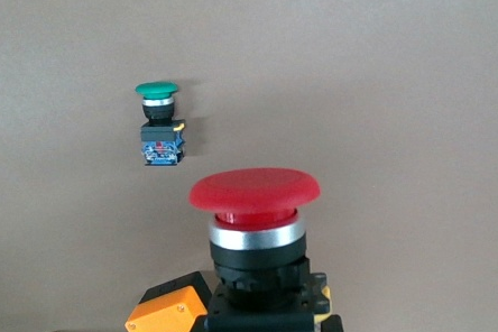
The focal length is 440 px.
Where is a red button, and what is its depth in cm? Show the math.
Pixel: (252, 199)
Endpoints: (190, 199), (313, 199)
Size in the image = 313 - 190 = 123 px
Physical size ≈ 3.9 cm
Distance from the camera = focal length * physical size / size in the image = 440 * 3.9 / 123 = 14.0 cm
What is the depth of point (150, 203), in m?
0.471
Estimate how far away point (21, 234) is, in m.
0.490
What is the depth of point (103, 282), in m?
0.505
